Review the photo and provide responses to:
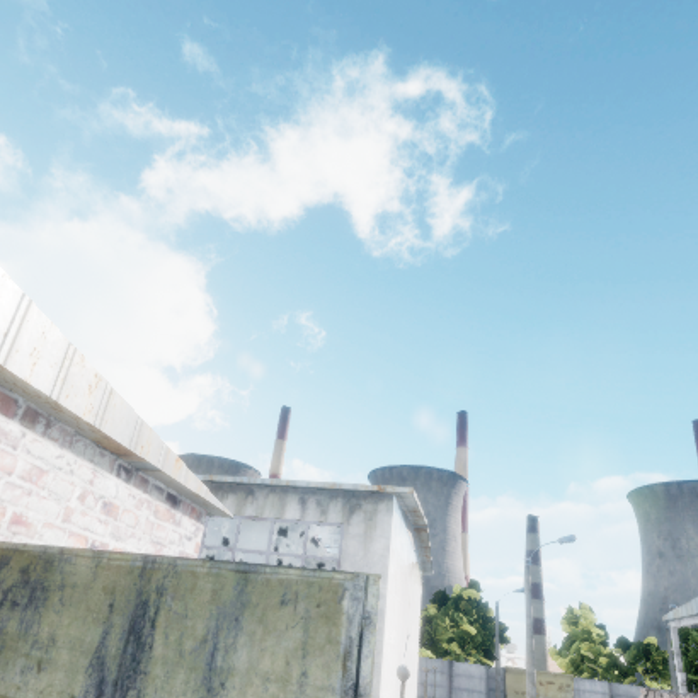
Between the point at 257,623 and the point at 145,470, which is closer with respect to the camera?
the point at 257,623

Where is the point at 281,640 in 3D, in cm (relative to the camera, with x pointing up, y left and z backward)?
(-133, 31, -234)

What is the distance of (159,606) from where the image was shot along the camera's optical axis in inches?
101

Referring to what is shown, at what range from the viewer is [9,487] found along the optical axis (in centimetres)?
368

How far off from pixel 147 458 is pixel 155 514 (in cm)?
92

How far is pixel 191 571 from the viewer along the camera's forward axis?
262 cm

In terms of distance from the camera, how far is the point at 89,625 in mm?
2600

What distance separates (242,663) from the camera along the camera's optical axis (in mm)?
2334

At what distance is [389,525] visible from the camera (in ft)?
51.4

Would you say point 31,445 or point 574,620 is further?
point 574,620

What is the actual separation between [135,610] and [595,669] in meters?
66.9

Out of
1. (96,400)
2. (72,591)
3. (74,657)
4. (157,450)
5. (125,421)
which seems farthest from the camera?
(157,450)

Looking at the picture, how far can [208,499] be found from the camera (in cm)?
617

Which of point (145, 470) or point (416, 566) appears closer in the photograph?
point (145, 470)

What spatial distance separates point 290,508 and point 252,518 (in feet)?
4.09

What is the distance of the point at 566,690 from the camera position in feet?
152

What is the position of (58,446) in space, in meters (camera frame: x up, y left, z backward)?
(-0.80, 2.30, -4.17)

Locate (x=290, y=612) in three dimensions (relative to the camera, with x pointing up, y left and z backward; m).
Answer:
(-1.22, 0.27, -2.40)

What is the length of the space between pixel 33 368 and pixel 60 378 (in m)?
0.27

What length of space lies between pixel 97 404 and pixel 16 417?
62cm

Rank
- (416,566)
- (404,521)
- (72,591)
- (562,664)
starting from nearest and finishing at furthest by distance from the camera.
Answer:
(72,591)
(404,521)
(416,566)
(562,664)

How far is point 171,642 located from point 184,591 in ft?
0.76

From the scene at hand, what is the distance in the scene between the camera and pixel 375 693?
13.5m
